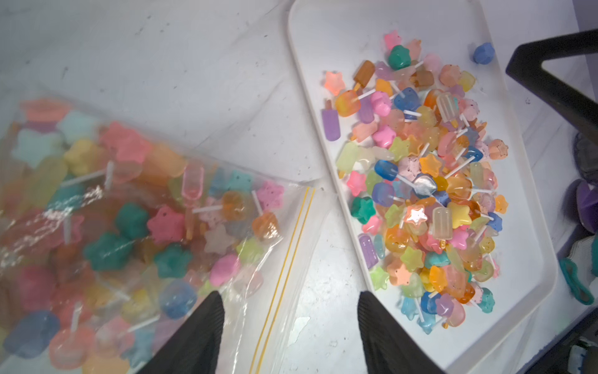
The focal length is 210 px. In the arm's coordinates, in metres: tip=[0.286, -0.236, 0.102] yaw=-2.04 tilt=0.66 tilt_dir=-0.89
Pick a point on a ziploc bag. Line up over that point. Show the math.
Ziploc bag: at (134, 226)
Where the gripper would land: (265, 262)
Gap right in the picture ≈ -0.088 m
Gap up in the picture ≈ 0.029 m
Picture right, in the arm's axes = (cos(yaw), sin(yaw)) = (cos(-2.04), sin(-2.04)) = (-0.452, -0.892)
Picture up, in the arm's axes = (-sin(yaw), cos(yaw)) = (0.892, -0.452)
Move = gap right × picture right + gap up × picture up = -0.088 × (-0.452, -0.892) + 0.029 × (0.892, -0.452) = (0.066, 0.065) m
Target = tip + move = (0.286, -0.236) + (0.066, 0.065) = (0.352, -0.171) m
Distance to move = √(0.066² + 0.065²) = 0.093 m
Lined up already (within 0.02 m)? 0.093 ≥ 0.02, so no
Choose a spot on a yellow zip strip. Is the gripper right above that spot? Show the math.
Yellow zip strip: at (312, 190)
Where the gripper would land: (265, 262)
Gap right in the picture ≈ 0.042 m
Gap up in the picture ≈ 0.056 m
Picture right, in the arm's axes = (cos(yaw), sin(yaw)) = (cos(-2.04), sin(-2.04)) = (-0.452, -0.892)
Picture up, in the arm's axes = (-sin(yaw), cos(yaw)) = (0.892, -0.452)
Move = gap right × picture right + gap up × picture up = 0.042 × (-0.452, -0.892) + 0.056 × (0.892, -0.452) = (0.031, -0.063) m
Target = tip + move = (0.286, -0.236) + (0.031, -0.063) = (0.317, -0.299) m
Distance to move = √(0.031² + (-0.063)²) = 0.070 m
Lined up (within 0.02 m)? 0.070 ≥ 0.02, so no
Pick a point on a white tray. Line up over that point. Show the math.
White tray: at (337, 30)
Where the gripper would land: (265, 262)
Gap right in the picture ≈ 0.068 m
Gap up in the picture ≈ 0.205 m
Picture right, in the arm's axes = (cos(yaw), sin(yaw)) = (cos(-2.04), sin(-2.04)) = (-0.452, -0.892)
Picture up, in the arm's axes = (-sin(yaw), cos(yaw)) = (0.892, -0.452)
Move = gap right × picture right + gap up × picture up = 0.068 × (-0.452, -0.892) + 0.205 × (0.892, -0.452) = (0.152, -0.153) m
Target = tip + move = (0.286, -0.236) + (0.152, -0.153) = (0.438, -0.389) m
Distance to move = √(0.152² + (-0.153)²) = 0.216 m
Lined up already (within 0.02 m)? 0.216 ≥ 0.02, so no
